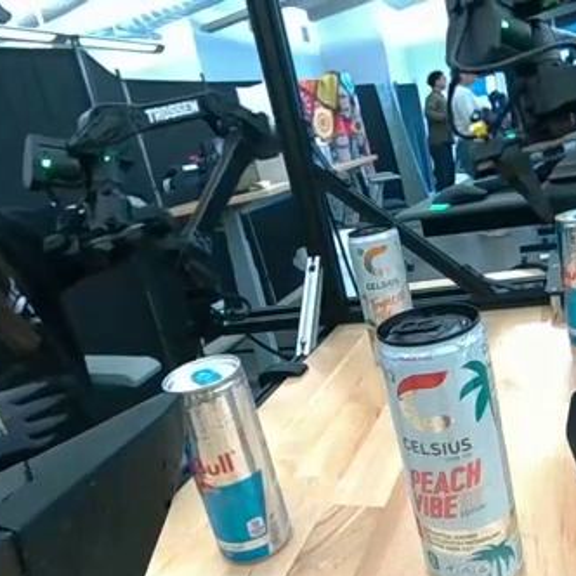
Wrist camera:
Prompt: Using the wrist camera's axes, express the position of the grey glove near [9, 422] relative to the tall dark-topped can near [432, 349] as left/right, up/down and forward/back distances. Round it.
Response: left by 16 inches, then down by 4 inches, then forward by 14 inches

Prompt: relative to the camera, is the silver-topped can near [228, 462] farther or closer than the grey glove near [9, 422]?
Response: closer

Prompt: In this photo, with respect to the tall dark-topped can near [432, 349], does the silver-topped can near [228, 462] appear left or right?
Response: left

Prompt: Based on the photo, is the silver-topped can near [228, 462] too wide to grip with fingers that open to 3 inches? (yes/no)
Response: no

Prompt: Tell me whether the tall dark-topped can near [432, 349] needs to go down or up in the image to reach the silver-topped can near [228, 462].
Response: down

